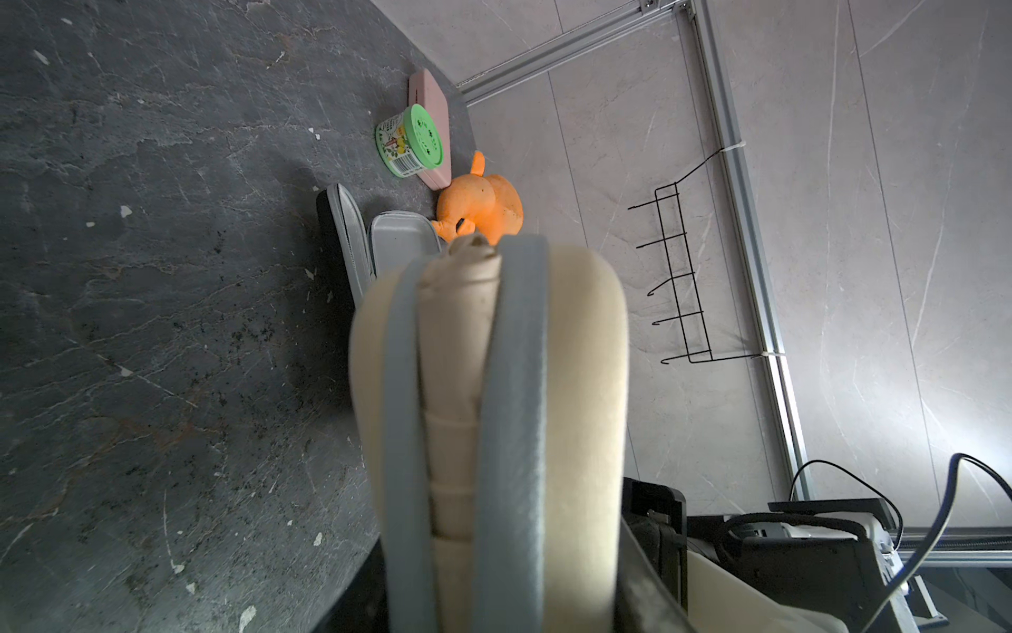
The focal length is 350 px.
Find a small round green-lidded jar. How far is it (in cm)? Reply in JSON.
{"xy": [409, 143], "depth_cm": 39.9}
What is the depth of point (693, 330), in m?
0.731
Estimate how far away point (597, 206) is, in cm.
76.2
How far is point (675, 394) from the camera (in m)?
0.758
